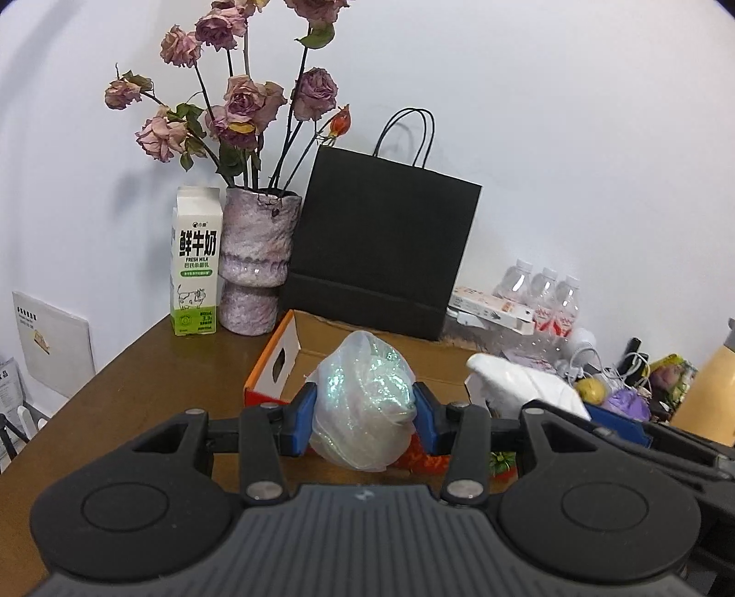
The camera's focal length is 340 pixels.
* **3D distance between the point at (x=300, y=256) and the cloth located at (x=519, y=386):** 41.6 centimetres.
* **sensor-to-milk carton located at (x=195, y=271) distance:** 47.8 centimetres.
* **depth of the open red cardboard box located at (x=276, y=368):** 41.8 centimetres.
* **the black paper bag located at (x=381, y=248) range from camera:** 50.8 centimetres.
